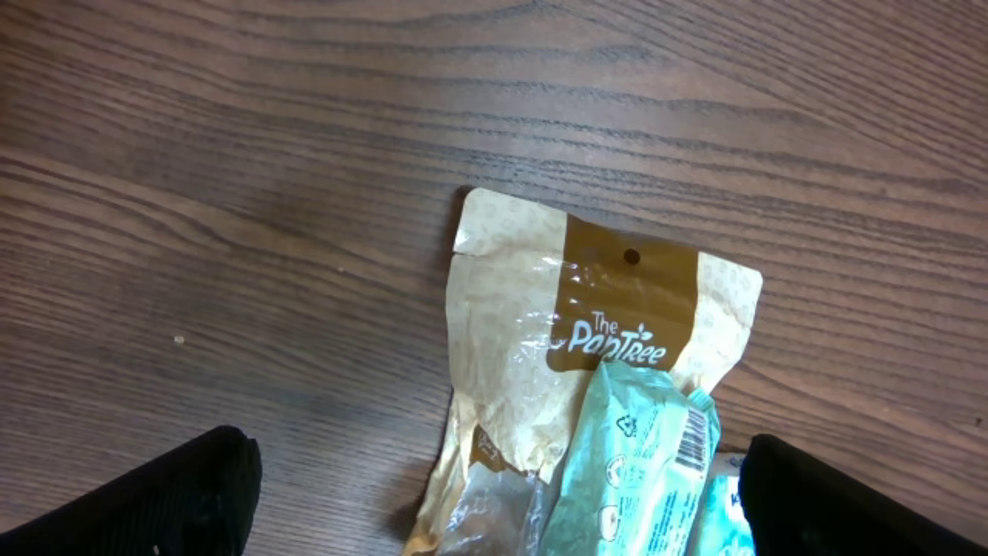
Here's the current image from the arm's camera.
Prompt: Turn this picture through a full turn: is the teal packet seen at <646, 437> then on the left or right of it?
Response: right

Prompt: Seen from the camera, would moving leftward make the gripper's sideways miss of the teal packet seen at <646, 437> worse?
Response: yes

